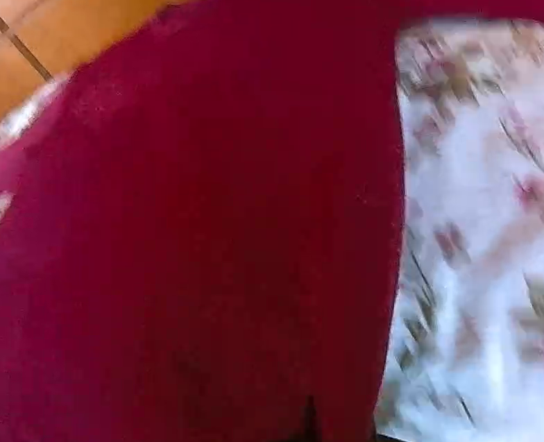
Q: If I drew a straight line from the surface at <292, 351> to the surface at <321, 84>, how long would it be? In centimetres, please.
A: Approximately 14.6 centimetres.
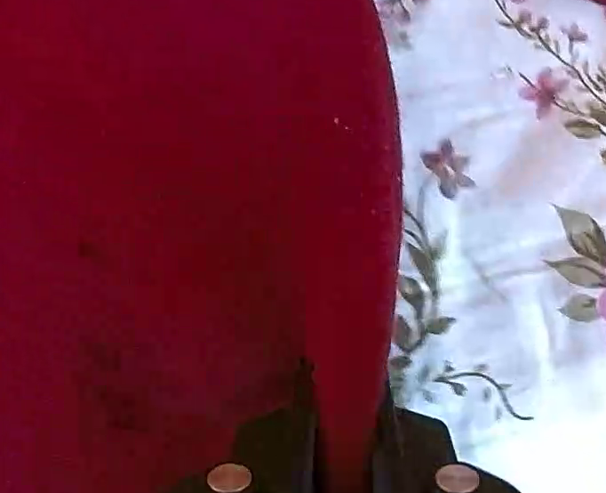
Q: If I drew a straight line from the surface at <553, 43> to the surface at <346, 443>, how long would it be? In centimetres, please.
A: Approximately 15.0 centimetres.
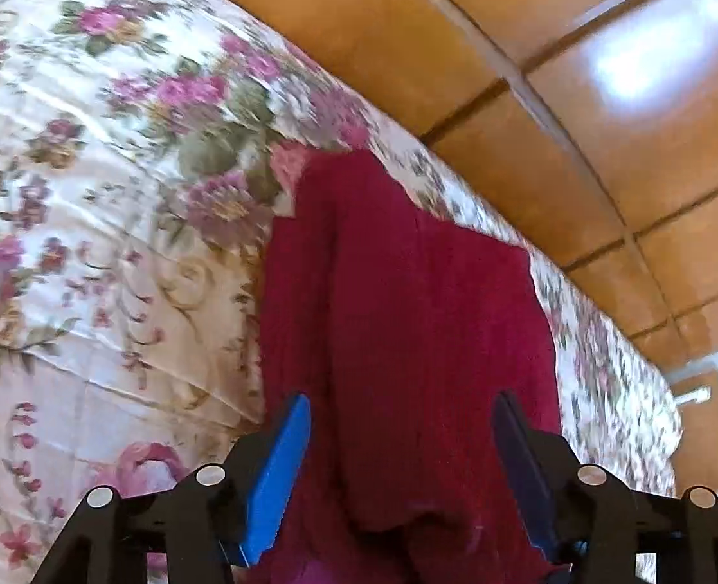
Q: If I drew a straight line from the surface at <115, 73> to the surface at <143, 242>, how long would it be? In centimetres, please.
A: Approximately 13.4 centimetres.
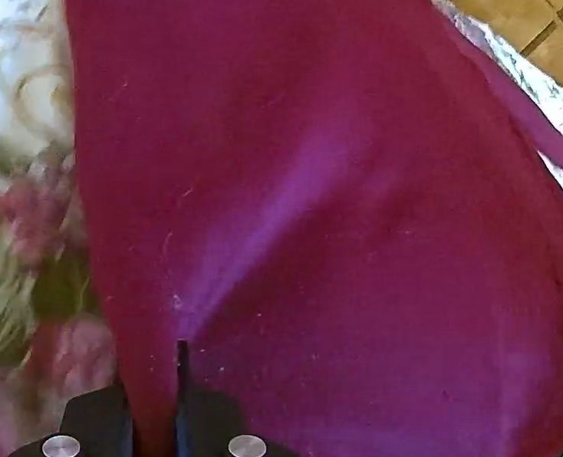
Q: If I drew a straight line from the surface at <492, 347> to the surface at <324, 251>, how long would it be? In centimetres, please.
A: Approximately 10.1 centimetres.
